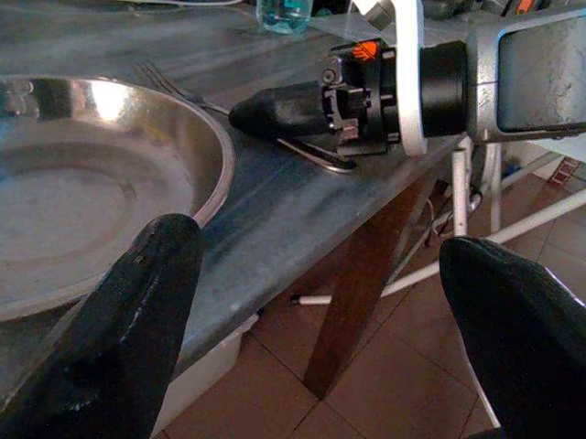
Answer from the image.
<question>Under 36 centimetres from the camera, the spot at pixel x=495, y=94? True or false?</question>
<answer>True</answer>
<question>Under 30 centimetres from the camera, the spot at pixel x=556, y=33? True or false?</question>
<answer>True</answer>
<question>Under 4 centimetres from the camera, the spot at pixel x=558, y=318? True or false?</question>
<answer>False</answer>
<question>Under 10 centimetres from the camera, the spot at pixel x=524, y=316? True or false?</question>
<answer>True</answer>
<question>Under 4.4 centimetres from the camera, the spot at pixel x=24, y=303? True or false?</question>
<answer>False</answer>
